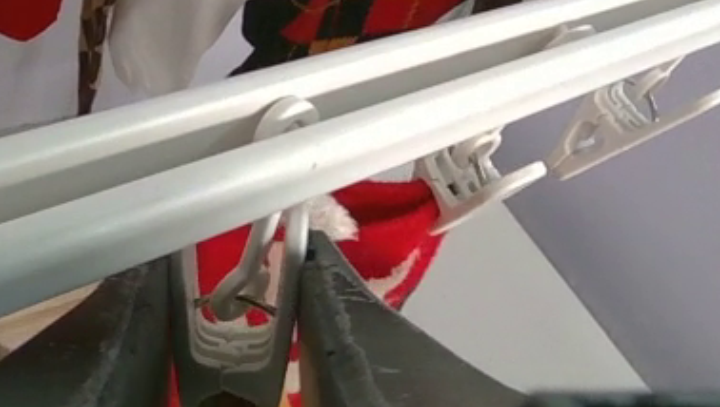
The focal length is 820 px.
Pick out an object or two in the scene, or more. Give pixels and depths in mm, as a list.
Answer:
- white clip (233, 352): 122 mm

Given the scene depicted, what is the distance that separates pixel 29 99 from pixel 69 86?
3.5 cm

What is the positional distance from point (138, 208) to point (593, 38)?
9.7 centimetres

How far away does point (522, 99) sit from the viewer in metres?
0.143

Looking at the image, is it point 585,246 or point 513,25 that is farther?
point 585,246

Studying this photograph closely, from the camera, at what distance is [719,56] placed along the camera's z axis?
28.77 inches

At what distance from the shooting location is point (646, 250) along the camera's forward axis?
827 millimetres

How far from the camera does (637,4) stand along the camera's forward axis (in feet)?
0.588

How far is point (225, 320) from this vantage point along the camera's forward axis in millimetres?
125

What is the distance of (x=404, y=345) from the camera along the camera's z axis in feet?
0.309

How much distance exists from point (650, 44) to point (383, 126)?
0.072m

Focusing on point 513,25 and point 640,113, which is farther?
point 640,113

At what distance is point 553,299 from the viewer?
0.817 m

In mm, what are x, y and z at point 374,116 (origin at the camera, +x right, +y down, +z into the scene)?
(2, -13, 121)

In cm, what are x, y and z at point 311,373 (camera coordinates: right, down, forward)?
(-0.7, 2.3, 11.1)

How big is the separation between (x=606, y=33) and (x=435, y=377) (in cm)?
9.8

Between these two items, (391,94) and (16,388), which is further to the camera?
(391,94)

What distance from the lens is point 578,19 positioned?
16.4cm
